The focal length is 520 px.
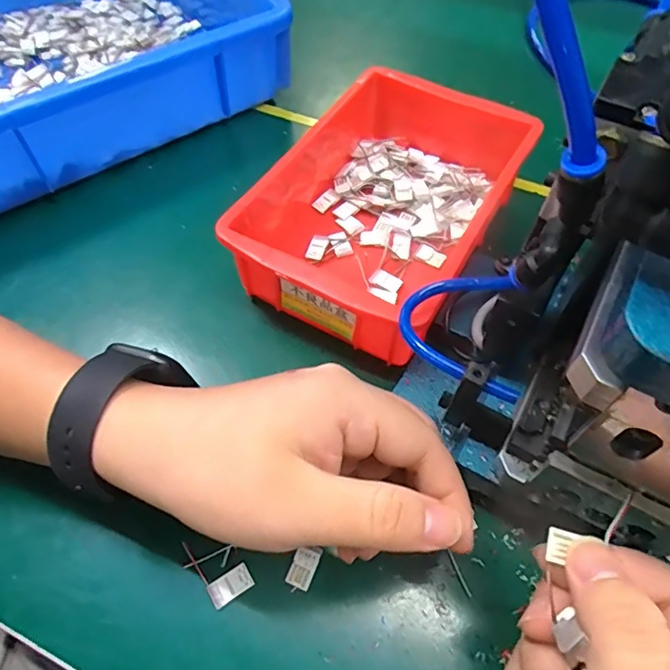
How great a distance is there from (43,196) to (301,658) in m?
0.352

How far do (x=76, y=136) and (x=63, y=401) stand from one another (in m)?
0.234

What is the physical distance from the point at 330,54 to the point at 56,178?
29.5 centimetres

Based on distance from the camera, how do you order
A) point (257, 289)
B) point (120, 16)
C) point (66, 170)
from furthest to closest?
point (120, 16) > point (66, 170) > point (257, 289)

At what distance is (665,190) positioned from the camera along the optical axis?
0.385ft

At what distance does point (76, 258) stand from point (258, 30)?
8.52 inches

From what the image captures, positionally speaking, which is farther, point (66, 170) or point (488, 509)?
point (66, 170)

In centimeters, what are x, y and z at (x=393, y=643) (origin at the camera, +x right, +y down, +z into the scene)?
(2.7, 14.2, 23.8)

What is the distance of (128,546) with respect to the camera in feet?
0.856

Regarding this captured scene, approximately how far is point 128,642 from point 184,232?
253 millimetres

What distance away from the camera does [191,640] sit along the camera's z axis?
239mm

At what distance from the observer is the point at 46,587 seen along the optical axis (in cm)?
25.1

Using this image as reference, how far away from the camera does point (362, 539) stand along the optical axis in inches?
7.00

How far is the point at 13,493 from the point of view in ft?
0.880

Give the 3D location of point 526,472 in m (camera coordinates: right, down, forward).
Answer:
(0.086, 0.062, 0.233)

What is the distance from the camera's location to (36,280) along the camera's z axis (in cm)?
34.7

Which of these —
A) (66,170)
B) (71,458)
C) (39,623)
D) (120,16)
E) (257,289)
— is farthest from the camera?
(120,16)

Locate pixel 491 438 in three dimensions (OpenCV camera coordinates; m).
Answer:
(0.077, 0.051, 0.256)

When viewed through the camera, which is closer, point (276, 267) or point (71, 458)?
point (71, 458)

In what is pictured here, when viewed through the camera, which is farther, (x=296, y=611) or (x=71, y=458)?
(x=296, y=611)

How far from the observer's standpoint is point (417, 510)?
186mm

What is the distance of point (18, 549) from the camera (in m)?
0.257

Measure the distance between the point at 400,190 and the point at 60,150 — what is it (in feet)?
0.785
